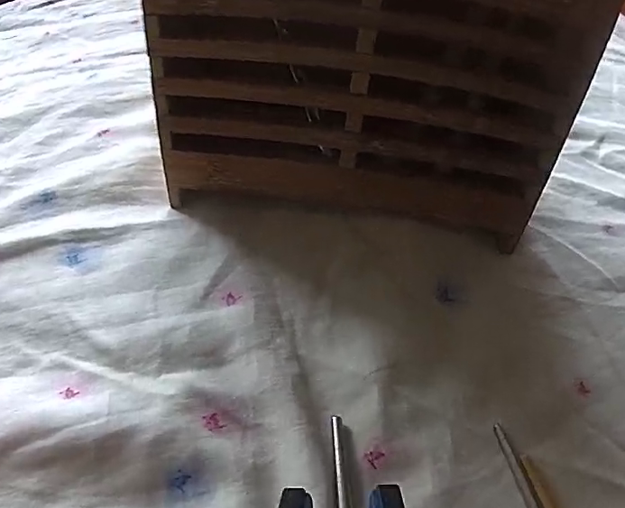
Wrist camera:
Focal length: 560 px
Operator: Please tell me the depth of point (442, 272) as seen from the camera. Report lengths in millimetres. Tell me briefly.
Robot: About 202 millimeters.
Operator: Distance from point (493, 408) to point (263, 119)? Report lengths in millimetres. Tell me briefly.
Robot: I get 122 millimeters.
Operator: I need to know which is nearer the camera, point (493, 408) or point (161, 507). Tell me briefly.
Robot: That's point (161, 507).
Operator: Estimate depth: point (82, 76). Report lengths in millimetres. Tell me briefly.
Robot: The depth is 295 millimeters.
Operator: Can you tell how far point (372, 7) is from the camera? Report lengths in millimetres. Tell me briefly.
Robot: About 156 millimeters.
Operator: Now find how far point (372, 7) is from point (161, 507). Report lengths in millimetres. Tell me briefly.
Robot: The distance is about 154 millimeters.
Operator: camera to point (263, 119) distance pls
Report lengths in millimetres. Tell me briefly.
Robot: Somewhere near 190 millimeters.
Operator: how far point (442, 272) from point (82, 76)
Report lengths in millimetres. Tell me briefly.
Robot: Straight line: 232 millimeters.
